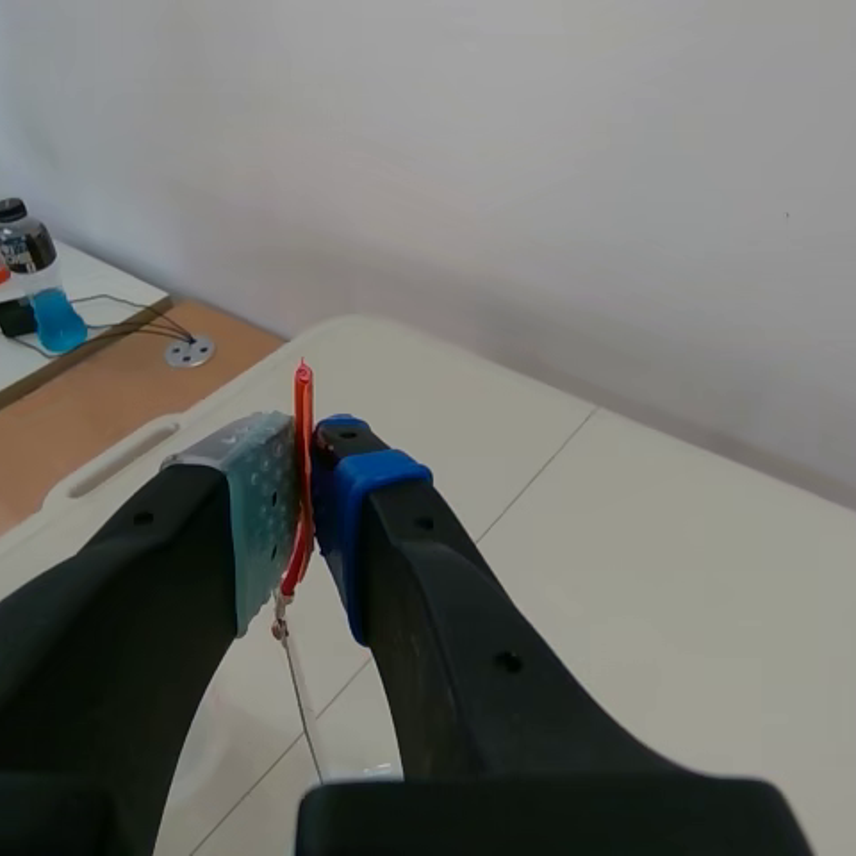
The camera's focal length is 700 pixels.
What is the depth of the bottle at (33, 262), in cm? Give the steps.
True span ≈ 22.6 cm
Edge pixels: (6, 201), (73, 348)
Apparent span = √((73 − 6)² + (348 − 201)²) = 162 px
Depth = focal length × true span / apparent span = 700 × 22.6 / 162 = 97.7 cm
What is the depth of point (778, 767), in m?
0.352
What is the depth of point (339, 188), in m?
0.796
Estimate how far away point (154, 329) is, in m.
1.091
